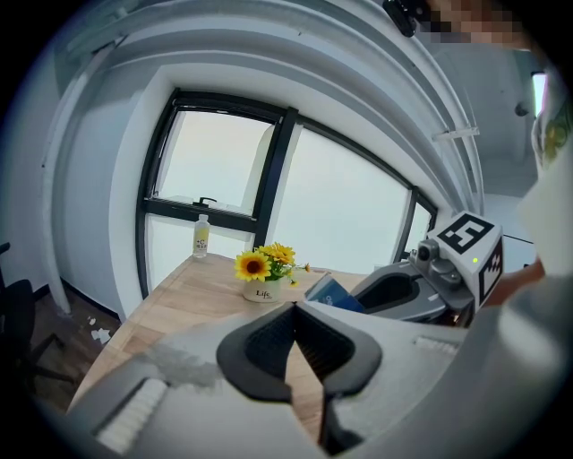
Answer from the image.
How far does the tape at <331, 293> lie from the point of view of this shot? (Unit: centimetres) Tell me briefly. The tape at <331, 293> appears at a camera distance of 14.3 cm.
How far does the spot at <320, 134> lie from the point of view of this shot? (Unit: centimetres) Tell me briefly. The spot at <320, 134> appears at a camera distance of 93.2 cm.
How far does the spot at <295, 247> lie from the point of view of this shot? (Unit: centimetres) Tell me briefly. The spot at <295, 247> appears at a camera distance of 106.4 cm.
